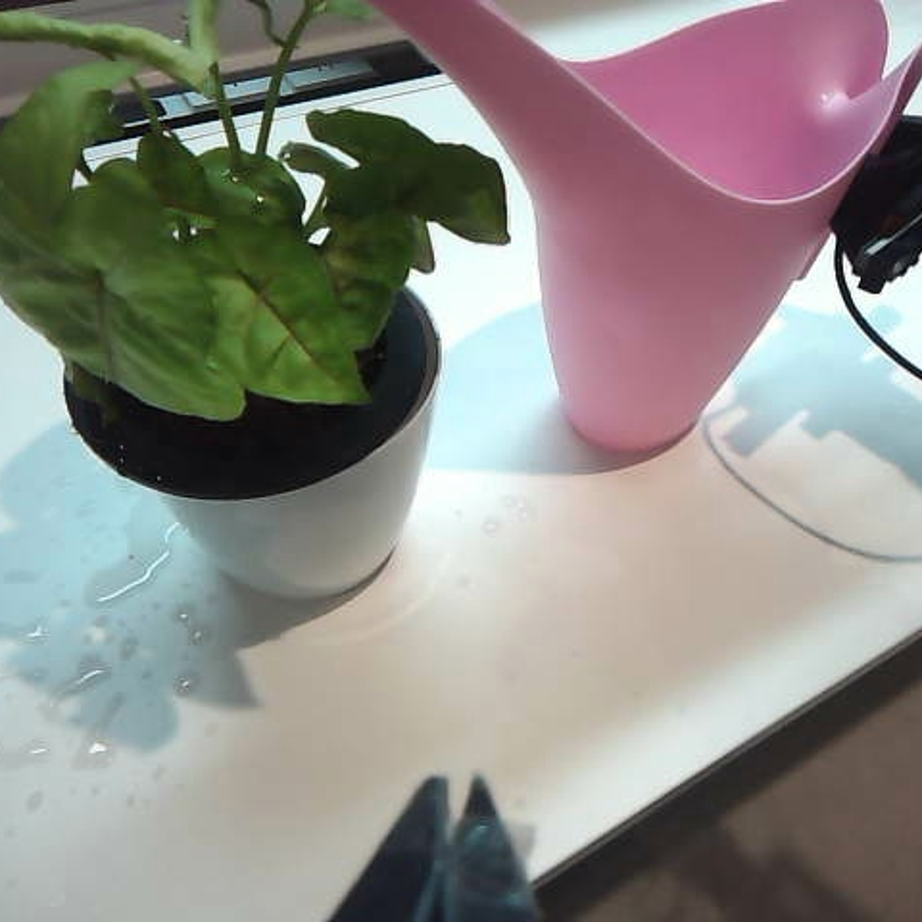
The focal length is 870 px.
**Question:** Is the potted plant located on the left relative to the gripper in this image?
A. No
B. Yes
**Answer:** B. Yes

**Question:** In the image from the wrist camera, what shift lines the gripper up on the watering can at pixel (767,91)?
A. right 10.7 cm, down 3.5 cm
B. right 10.7 cm, up 3.5 cm
C. left 10.7 cm, down 3.5 cm
D. left 10.7 cm, up 3.5 cm
**Answer:** B. right 10.7 cm, up 3.5 cm

**Question:** What is the projected distance from the fingertips to the watering can along the approach direction?
A. 21.0 cm
B. 36.5 cm
**Answer:** B. 36.5 cm

**Question:** How much reach is still needed along the approach axis to get level with the potted plant?
A. 7.7 cm
B. 23.1 cm
C. 11.1 cm
D. 16.0 cm
**Answer:** D. 16.0 cm

